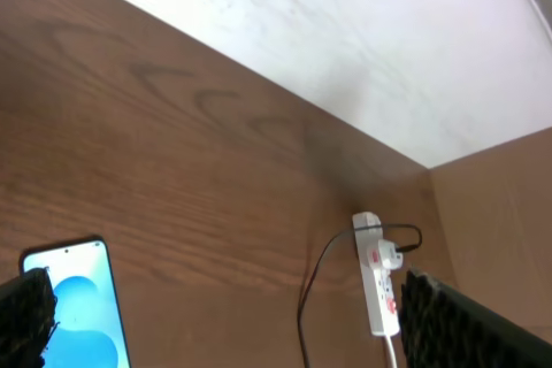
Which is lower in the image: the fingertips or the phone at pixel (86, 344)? the phone at pixel (86, 344)
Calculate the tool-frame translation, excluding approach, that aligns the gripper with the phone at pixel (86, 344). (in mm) left: 125 mm and down: 205 mm
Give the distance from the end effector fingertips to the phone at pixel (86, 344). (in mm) 280 mm
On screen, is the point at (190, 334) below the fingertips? yes
